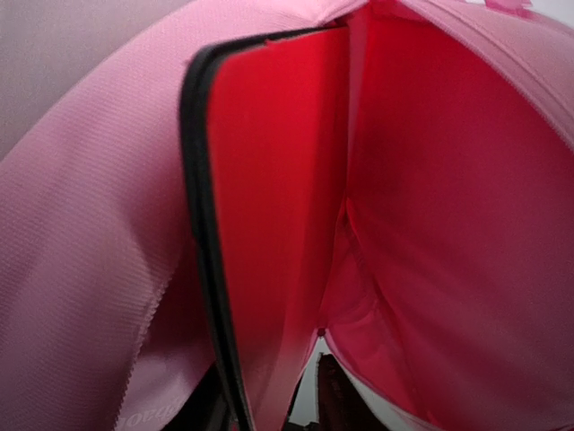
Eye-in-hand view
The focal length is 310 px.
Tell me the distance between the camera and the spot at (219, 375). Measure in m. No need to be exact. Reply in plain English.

The estimated depth of the spot at (219, 375) from the camera is 0.08 m.

